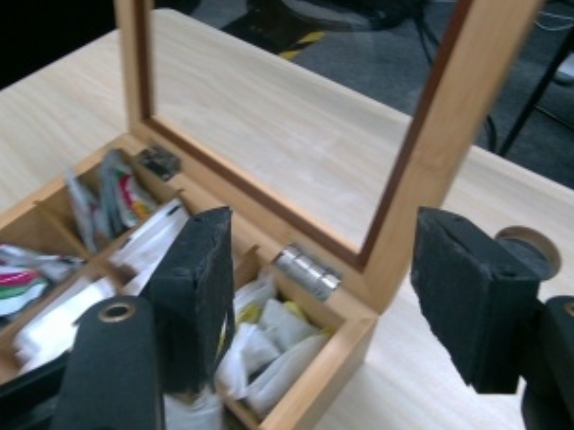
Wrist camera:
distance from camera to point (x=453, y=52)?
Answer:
About 14.1 centimeters
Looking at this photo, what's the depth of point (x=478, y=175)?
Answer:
About 36.7 centimeters
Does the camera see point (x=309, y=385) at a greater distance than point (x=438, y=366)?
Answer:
No
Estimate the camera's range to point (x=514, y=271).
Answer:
About 7.0 centimeters
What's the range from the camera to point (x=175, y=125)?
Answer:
About 28.2 centimeters
